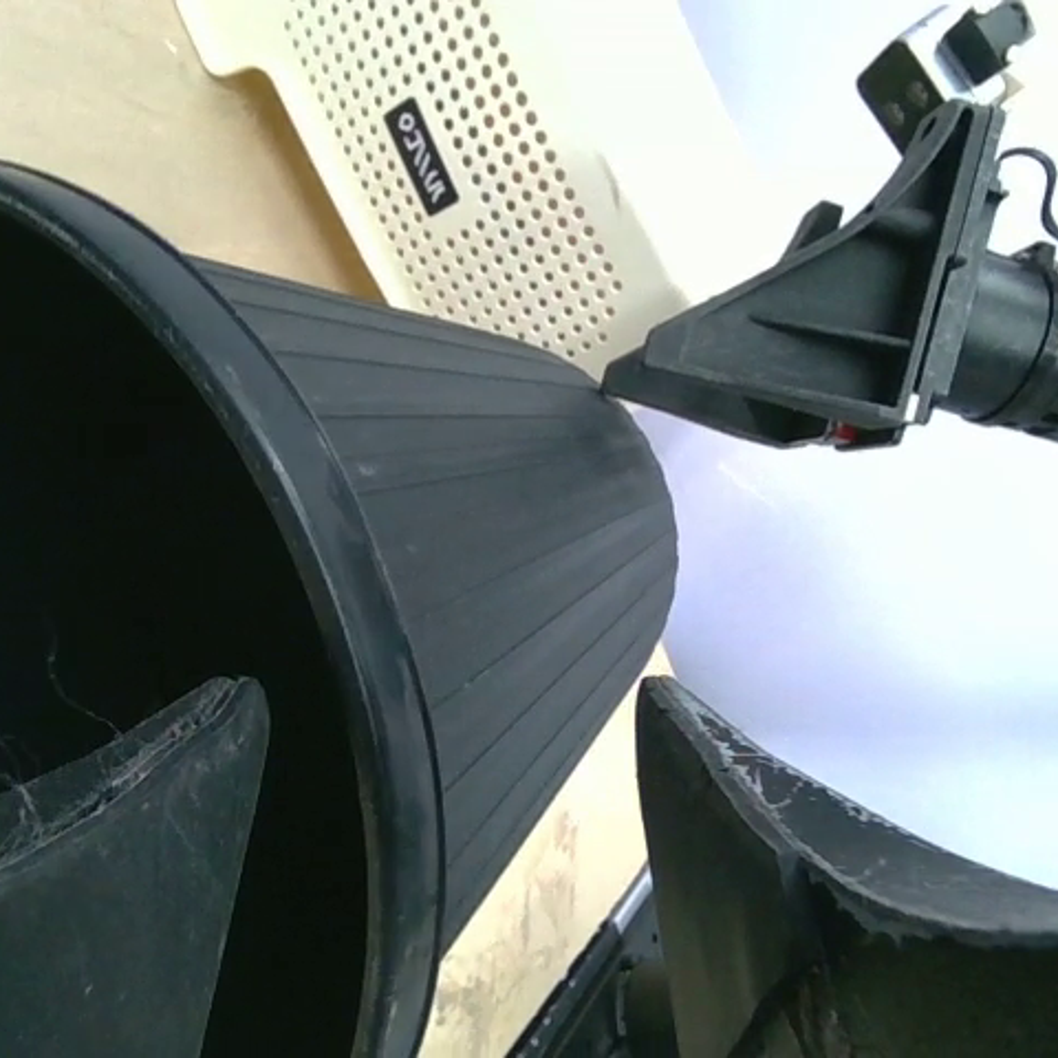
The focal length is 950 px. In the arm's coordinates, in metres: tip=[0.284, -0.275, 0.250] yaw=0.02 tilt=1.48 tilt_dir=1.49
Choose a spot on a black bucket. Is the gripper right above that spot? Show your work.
Black bucket: at (38, 472)
Going straight down, the gripper lands at: (422, 702)
Error right in the picture ~ -0.022 m
Error up in the picture ~ 0.100 m
Picture right, in the arm's axes = (cos(yaw), sin(yaw)) = (cos(0.02), sin(0.02)) = (1.000, 0.020)
Picture up, in the arm's axes = (-sin(yaw), cos(yaw)) = (-0.020, 1.000)
Move = error right * picture right + error up * picture up = -0.022 * (1.000, 0.020) + 0.100 * (-0.020, 1.000) = (-0.024, 0.100) m
Goal = tip + move = (0.284, -0.275) + (-0.024, 0.100) = (0.260, -0.175) m
Length of the move = sqrt((-0.024)**2 + 0.100**2) = 0.103 m
Lined up (within 0.02 m)? 0.103 >= 0.02, so no
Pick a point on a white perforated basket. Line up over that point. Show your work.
White perforated basket: at (549, 197)
Going straight down, the gripper lands at: (422, 702)
Error right in the picture ~ 0.160 m
Error up in the picture ~ 0.369 m
Picture right, in the arm's axes = (cos(yaw), sin(yaw)) = (cos(0.02), sin(0.02)) = (1.000, 0.020)
Picture up, in the arm's axes = (-sin(yaw), cos(yaw)) = (-0.020, 1.000)
Move = error right * picture right + error up * picture up = 0.160 * (1.000, 0.020) + 0.369 * (-0.020, 1.000) = (0.153, 0.372) m
Goal = tip + move = (0.284, -0.275) + (0.153, 0.372) = (0.437, 0.097) m
Length of the move = sqrt(0.153**2 + 0.372**2) = 0.402 m
Lined up to begin with (within 0.02 m)? 0.402 >= 0.02, so no
